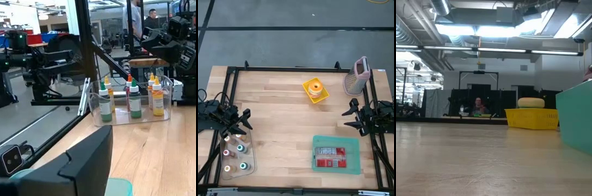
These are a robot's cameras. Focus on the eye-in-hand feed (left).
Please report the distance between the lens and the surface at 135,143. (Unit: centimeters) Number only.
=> 51.0
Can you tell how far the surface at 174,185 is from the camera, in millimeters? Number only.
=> 346
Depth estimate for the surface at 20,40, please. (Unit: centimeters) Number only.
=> 93.7
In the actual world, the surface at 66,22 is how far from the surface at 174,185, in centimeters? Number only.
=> 533.7
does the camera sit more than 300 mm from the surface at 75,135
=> yes
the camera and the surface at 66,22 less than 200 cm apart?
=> no
